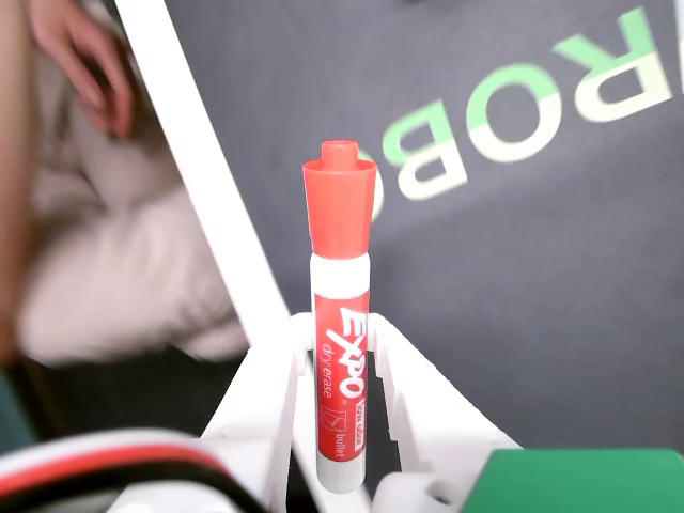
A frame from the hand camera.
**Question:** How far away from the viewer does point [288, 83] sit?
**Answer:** About 0.180 meters.

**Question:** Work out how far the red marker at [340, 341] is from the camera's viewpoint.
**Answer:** About 0.105 meters.

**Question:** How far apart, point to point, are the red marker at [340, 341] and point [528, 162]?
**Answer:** About 0.142 meters.

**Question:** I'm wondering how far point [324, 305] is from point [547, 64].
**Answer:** About 0.170 meters.

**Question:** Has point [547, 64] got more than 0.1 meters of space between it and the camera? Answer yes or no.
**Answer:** Yes.

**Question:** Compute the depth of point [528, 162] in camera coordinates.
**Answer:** About 0.145 meters.

